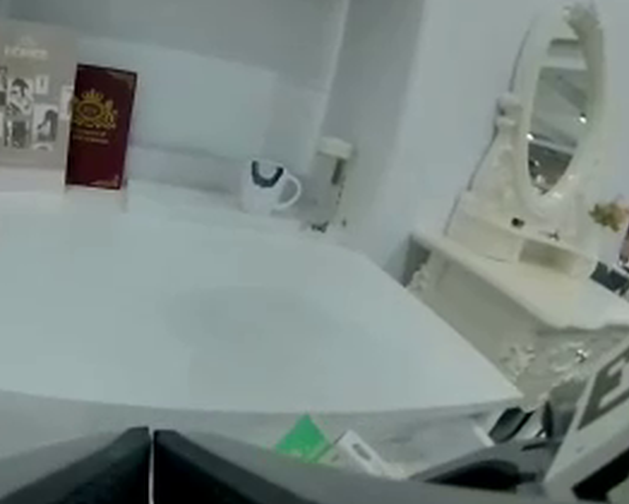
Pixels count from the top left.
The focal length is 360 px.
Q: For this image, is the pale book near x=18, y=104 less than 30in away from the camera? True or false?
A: true
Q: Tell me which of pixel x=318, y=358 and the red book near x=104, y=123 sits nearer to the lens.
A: pixel x=318, y=358
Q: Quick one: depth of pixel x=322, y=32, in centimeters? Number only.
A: 76.0
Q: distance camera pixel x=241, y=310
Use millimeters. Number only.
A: 358
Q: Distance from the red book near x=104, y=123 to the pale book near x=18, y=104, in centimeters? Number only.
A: 16.7
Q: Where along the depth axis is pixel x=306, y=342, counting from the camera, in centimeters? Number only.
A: 35.0
